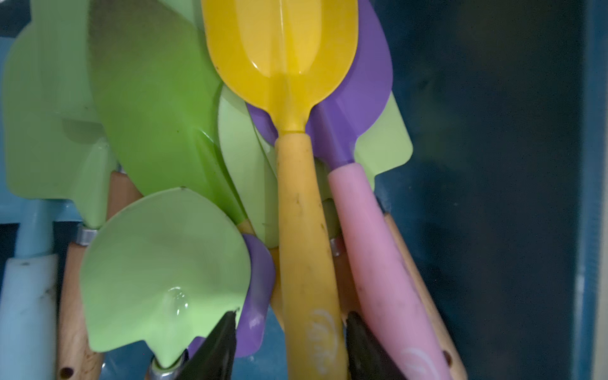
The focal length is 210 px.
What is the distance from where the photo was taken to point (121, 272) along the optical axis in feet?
0.312

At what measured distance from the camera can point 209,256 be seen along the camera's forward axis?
0.348ft

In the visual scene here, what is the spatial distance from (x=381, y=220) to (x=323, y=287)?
0.128ft

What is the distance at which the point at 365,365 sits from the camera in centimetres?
6.9

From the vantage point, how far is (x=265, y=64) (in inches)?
3.77

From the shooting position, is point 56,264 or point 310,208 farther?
point 56,264

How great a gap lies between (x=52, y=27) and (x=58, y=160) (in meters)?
0.055

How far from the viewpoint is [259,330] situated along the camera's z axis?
0.421 ft

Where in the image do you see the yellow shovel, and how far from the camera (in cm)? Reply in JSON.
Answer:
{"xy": [282, 49], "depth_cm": 9.5}

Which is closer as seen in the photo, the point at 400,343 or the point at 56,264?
the point at 400,343

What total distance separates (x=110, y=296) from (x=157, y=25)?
11.5cm

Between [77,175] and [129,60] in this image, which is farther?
[77,175]

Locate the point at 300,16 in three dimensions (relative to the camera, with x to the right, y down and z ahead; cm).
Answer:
(0.3, -7.0, 9.4)

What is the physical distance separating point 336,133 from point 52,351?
0.572 ft

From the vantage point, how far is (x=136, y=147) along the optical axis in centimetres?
10.1

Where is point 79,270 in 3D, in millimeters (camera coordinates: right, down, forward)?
(-109, 41, 107)

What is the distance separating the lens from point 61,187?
10.9cm

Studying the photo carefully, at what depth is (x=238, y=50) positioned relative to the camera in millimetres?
92
